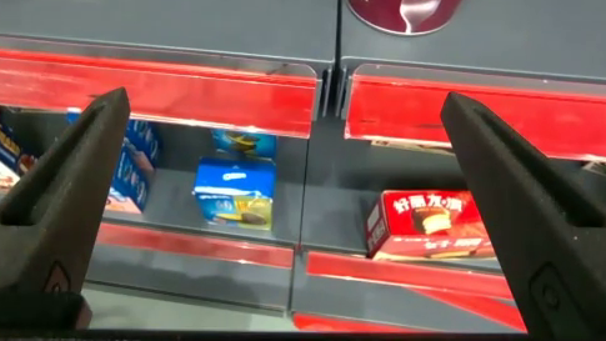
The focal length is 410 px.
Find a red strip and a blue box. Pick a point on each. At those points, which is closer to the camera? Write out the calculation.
Red strip: pixel (331, 265), depth ≈ 57.9 cm
Blue box: pixel (234, 184), depth ≈ 49.5 cm
Comparison: 49.5 < 57.9
Closer: blue box
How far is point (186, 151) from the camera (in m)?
0.66
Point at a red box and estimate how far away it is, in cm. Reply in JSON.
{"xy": [424, 221], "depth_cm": 47.8}
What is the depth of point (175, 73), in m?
0.24
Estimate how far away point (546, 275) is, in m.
0.08
